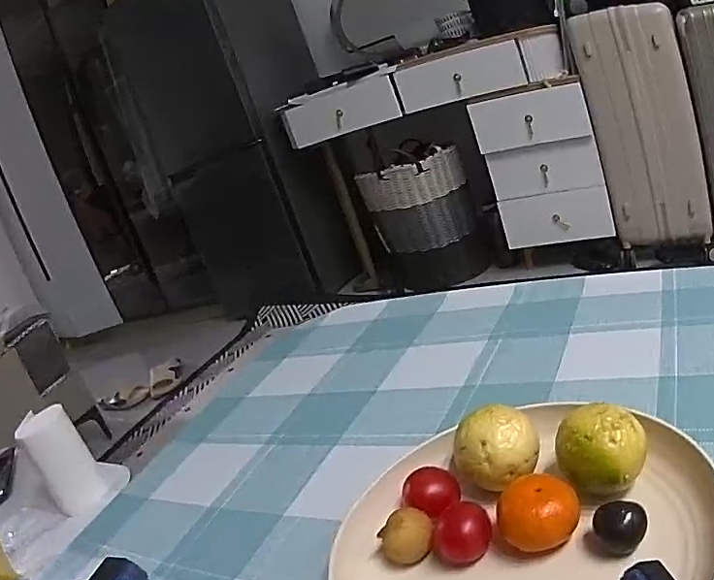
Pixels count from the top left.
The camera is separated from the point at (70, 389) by 5.7 feet.
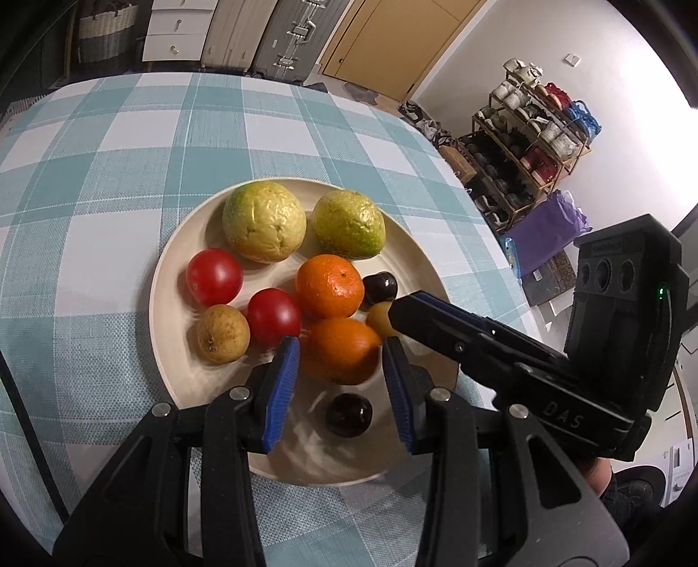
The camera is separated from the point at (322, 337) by 0.4 feet.
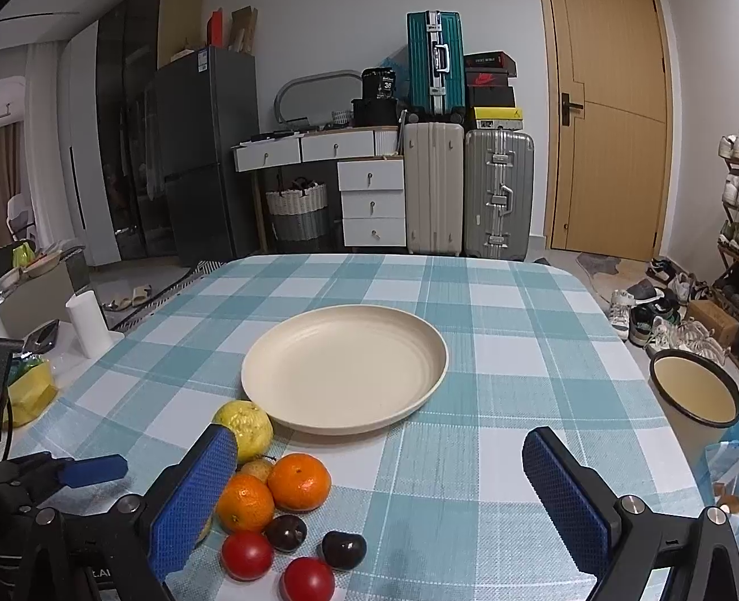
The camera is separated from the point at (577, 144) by 6.6 feet.
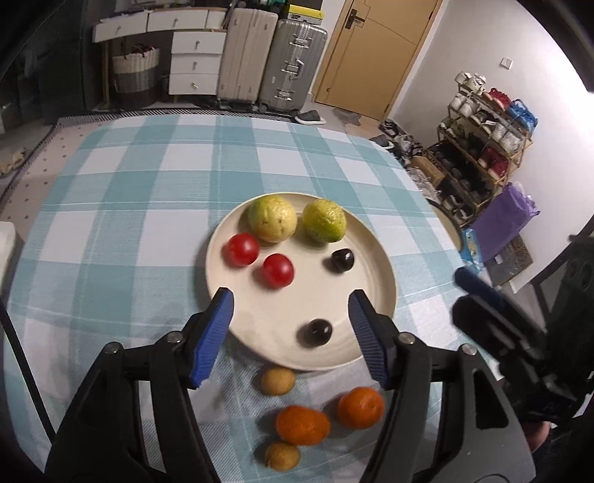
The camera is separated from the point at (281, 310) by 0.7 feet.
